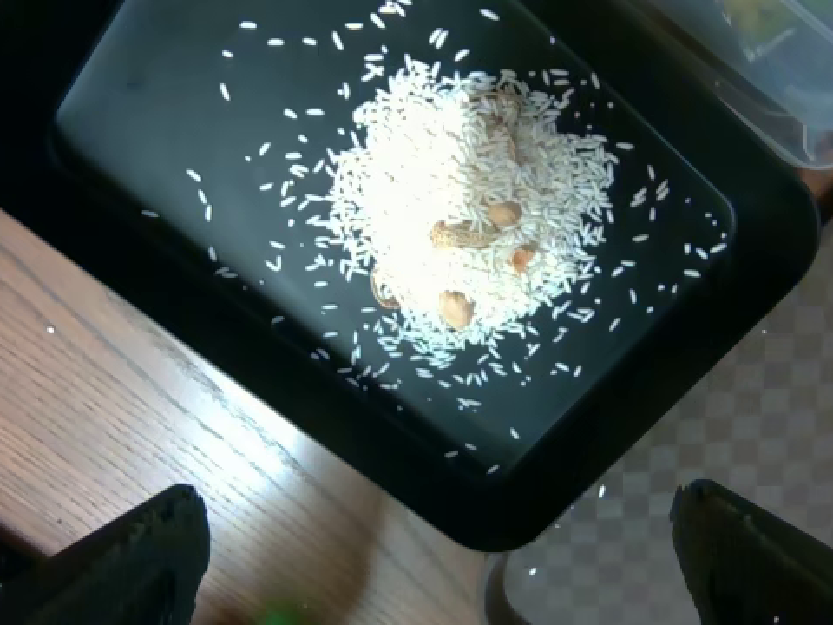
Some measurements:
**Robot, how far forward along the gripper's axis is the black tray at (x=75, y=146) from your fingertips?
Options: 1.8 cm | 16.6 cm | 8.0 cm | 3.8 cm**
16.6 cm

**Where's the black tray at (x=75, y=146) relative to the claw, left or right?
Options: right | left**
left

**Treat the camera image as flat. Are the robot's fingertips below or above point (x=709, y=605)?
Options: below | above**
above

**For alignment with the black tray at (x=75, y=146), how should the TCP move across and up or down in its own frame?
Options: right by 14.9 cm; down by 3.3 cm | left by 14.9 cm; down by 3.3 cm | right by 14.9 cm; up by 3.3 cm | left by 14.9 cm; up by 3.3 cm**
left by 14.9 cm; up by 3.3 cm

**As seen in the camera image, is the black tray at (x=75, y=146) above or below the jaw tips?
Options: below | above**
above

